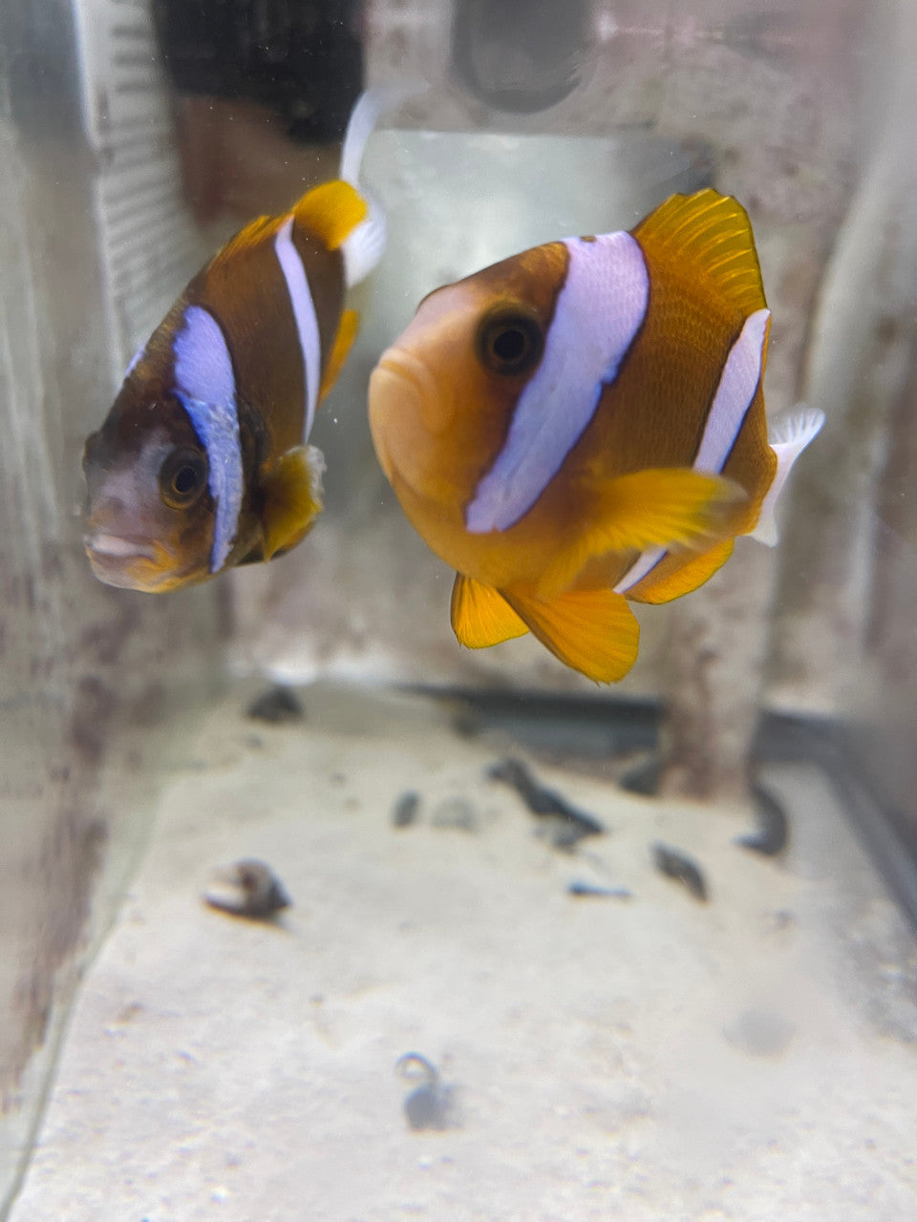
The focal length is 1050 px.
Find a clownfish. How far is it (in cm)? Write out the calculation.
Pixel: (234, 395)
Opposite edges: (135, 585), (384, 94)
Apparent size = sqrt((384 - 135)**2 + (585 - 94)**2) = 551 px
Real size ~ 6.5 cm
Depth = focal length * real size / apparent size = 1050 * 6.5 / 551 = 12.4 cm
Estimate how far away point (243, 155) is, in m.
0.181
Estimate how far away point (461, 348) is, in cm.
9.2
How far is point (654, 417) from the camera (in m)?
0.104
